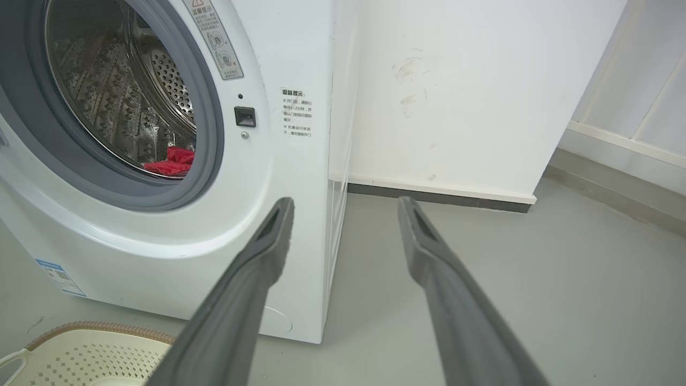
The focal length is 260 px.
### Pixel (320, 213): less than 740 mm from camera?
yes

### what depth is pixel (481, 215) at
94.5 cm

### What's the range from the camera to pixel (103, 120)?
56.9 cm

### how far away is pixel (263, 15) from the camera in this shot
22.4 cm

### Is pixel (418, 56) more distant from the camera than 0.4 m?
yes

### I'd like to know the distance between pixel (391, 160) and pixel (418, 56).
33.5 cm

